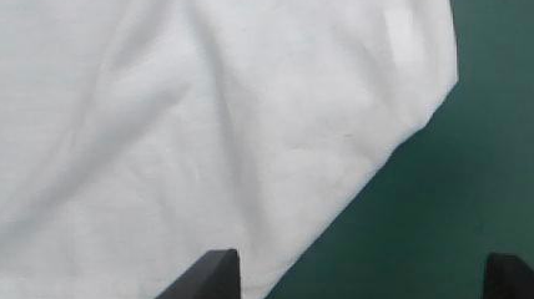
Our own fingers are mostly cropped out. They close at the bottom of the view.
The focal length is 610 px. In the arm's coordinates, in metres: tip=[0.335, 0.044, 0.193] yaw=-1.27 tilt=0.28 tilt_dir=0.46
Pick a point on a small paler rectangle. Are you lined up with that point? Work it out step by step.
Small paler rectangle: pixel (399, 36)
Spot straight below the gripper: (370, 191)
Gap right in the image ~ 0.010 m
Gap up in the image ~ 0.059 m
Image right, in the arm's axes = (cos(yaw), sin(yaw)) = (cos(-1.27), sin(-1.27)) = (0.296, -0.955)
Image up, in the arm's axes = (-sin(yaw), cos(yaw)) = (0.955, 0.296)
Move = gap right * image right + gap up * image up = 0.010 * (0.296, -0.955) + 0.059 * (0.955, 0.296) = (0.059, 0.008) m
Goal = tip + move = (0.335, 0.044) + (0.059, 0.008) = (0.394, 0.052) m
Length of the move = sqrt(0.059**2 + 0.008**2) = 0.060 m
Lined up (within 0.02 m)? 0.060 >= 0.02, so no
